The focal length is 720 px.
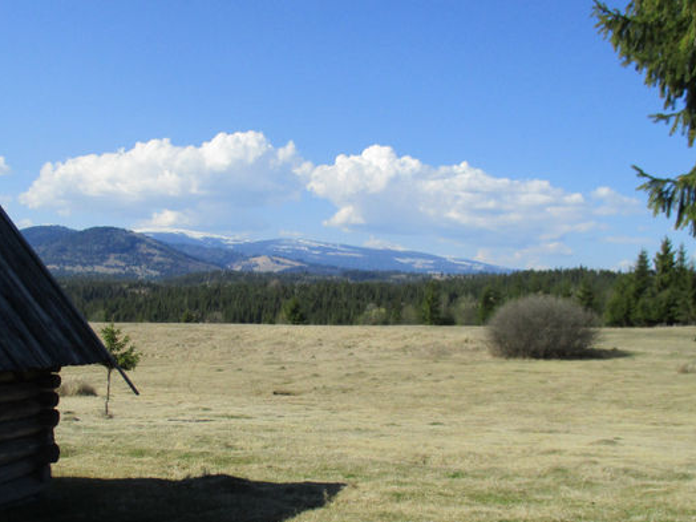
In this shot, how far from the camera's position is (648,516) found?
9.10 meters

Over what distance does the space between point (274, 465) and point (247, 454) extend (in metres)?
1.14

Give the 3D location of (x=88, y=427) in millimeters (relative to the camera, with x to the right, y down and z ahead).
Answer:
(-6313, 4033, 16803)

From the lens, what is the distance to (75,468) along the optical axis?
37.3ft

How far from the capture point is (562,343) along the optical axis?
5454 centimetres

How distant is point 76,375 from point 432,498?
3298 cm

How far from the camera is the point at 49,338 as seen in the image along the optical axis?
27.9ft

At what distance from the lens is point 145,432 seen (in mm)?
16019

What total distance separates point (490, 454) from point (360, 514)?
6.83m

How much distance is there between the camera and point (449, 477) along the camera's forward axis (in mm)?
12090

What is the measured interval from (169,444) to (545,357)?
44561 millimetres

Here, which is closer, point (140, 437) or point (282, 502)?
point (282, 502)

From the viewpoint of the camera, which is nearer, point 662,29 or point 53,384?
point 53,384

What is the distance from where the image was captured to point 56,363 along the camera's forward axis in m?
8.25

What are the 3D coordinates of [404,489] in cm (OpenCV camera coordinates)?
(83, 339, 1058)

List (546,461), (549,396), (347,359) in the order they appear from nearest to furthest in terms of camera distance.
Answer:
(546,461), (549,396), (347,359)

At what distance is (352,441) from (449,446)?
2192mm

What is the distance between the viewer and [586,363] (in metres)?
50.1

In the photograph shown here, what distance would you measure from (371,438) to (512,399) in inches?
705

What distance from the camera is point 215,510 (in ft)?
29.1

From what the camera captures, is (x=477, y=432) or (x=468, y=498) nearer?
(x=468, y=498)

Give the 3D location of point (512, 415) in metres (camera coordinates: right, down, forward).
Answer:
(6.33, 6.02, 28.33)

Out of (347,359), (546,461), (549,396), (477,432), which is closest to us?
(546,461)
